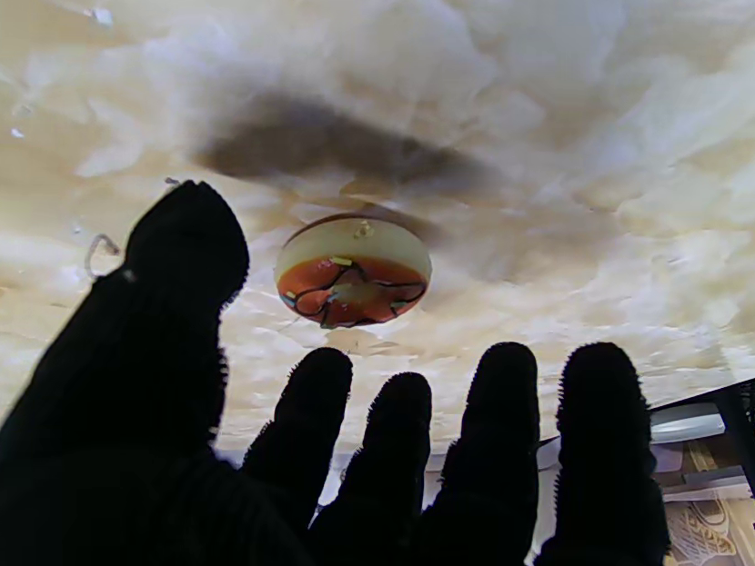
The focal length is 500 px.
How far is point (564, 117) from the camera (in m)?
0.120
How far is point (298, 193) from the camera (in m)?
0.140
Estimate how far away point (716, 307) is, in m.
0.224
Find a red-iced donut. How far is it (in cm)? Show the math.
Pixel: (353, 269)
Opposite edges: (274, 276), (430, 262)
Size in pixels = √((430 - 274)² + (276 - 262)²) = 157 px
True size ≈ 4.8 cm
Distance = focal length · true size / size in pixels = 500 · 4.8 / 157 = 15.3 cm
